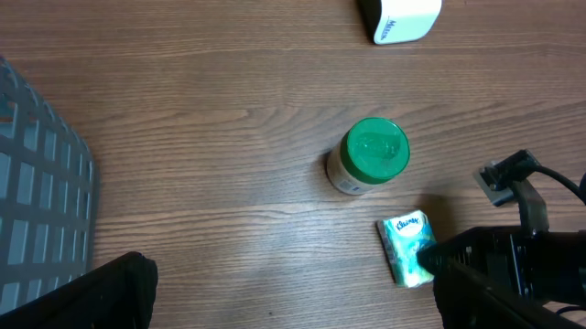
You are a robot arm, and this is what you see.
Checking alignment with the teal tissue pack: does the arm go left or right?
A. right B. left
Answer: A
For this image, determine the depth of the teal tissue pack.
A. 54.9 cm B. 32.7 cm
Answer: B
